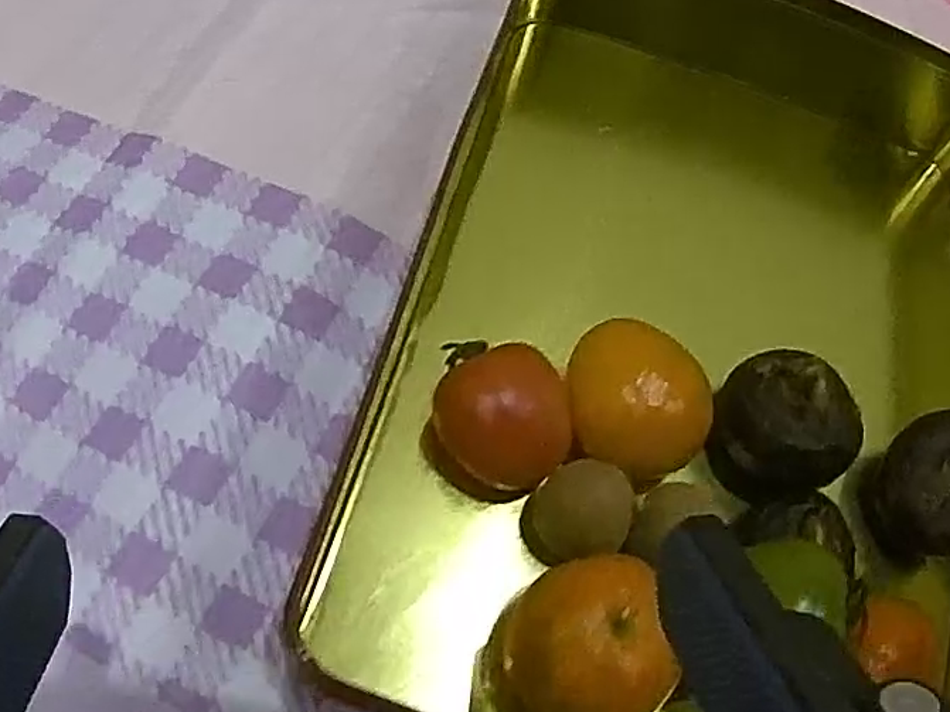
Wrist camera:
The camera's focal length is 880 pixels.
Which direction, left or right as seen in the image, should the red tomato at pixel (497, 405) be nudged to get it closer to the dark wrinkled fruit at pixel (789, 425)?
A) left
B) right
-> B
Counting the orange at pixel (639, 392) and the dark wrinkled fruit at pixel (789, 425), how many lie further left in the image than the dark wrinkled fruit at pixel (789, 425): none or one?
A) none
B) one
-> B
